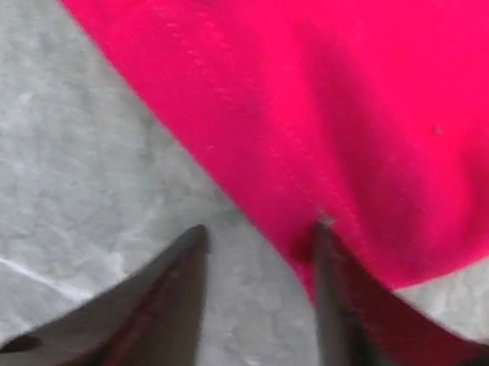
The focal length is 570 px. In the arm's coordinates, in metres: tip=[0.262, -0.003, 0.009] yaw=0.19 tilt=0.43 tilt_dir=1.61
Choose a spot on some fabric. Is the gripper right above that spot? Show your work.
Fabric: at (392, 26)
Going straight down, the gripper lands at: (257, 238)
Gap right in the image: about 0.031 m
Gap up in the image: about 0.055 m
Image right, in the arm's axes = (cos(yaw), sin(yaw)) = (cos(0.19), sin(0.19)) = (0.982, 0.189)
Image up, in the arm's axes = (-sin(yaw), cos(yaw)) = (-0.189, 0.982)
Move = gap right * image right + gap up * image up = 0.031 * (0.982, 0.189) + 0.055 * (-0.189, 0.982) = (0.020, 0.060) m
Goal = tip + move = (0.262, -0.003) + (0.020, 0.060) = (0.282, 0.057) m
Distance to move = sqrt(0.020^2 + 0.060^2) = 0.063 m
Lined up (within 0.02 m)? 0.063 >= 0.02, so no
